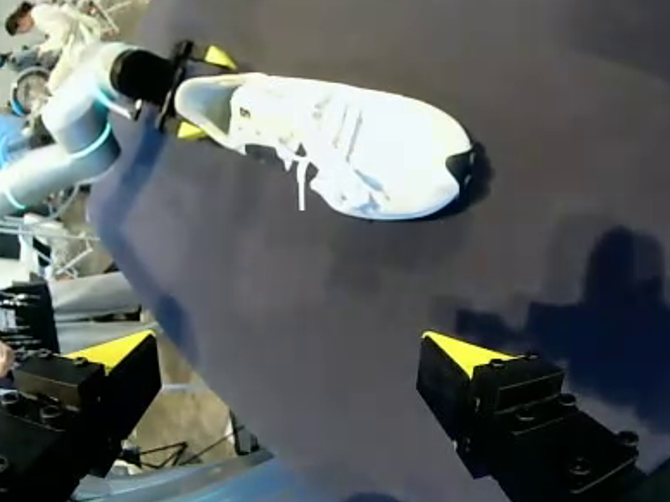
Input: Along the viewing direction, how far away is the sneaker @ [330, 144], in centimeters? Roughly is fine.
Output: Maybe 26 cm.
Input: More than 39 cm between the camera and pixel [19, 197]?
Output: Yes.
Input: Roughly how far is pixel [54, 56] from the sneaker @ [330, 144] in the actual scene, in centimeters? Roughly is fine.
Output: Roughly 285 cm.
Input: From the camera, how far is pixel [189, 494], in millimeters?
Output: It's about 522 mm away.
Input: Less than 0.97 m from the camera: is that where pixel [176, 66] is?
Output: Yes.
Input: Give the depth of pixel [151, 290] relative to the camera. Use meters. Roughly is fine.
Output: It's 0.59 m away.
